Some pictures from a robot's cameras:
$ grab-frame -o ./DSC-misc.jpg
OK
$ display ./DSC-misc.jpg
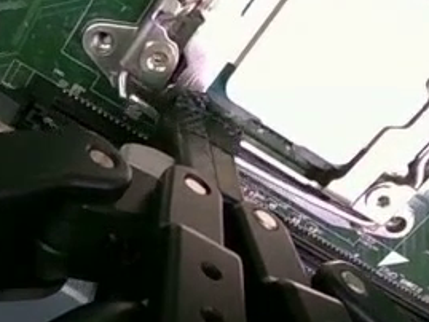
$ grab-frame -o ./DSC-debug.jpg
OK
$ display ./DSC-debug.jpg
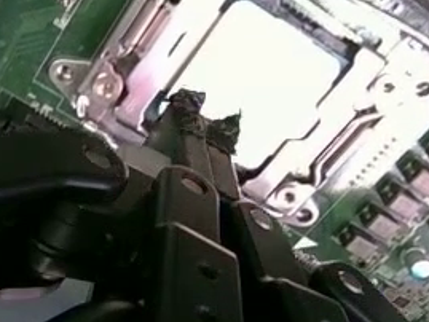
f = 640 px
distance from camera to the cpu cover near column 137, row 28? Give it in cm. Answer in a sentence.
The distance from the camera to the cpu cover near column 137, row 28 is 17.9cm.
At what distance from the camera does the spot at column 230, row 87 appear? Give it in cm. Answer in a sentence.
The distance between the camera and the spot at column 230, row 87 comes out to 18.8cm.
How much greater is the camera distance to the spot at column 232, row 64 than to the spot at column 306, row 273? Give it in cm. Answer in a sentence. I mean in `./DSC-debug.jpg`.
The spot at column 232, row 64 is more remote from the camera than the spot at column 306, row 273 by 6.3cm.
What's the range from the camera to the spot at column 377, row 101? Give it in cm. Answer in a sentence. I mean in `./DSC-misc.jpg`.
The estimated depth of the spot at column 377, row 101 from the camera is 15.4cm.
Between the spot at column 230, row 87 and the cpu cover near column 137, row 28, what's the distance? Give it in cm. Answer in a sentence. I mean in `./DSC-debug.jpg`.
The segment joining the spot at column 230, row 87 and the cpu cover near column 137, row 28 has a length of 3.2cm.
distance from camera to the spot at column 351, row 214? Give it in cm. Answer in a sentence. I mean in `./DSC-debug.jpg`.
Seen from the camera, the spot at column 351, row 214 lies at a depth of 22.3cm.
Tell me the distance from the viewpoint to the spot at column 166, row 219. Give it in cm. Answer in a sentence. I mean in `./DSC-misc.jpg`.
The distance from the camera to the spot at column 166, row 219 is 10.3cm.
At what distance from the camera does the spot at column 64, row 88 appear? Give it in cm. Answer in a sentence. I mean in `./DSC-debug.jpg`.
The camera sees the spot at column 64, row 88 at a depth of 19.1cm.
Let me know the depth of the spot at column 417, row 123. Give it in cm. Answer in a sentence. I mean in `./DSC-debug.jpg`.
The estimated depth of the spot at column 417, row 123 from the camera is 20.7cm.
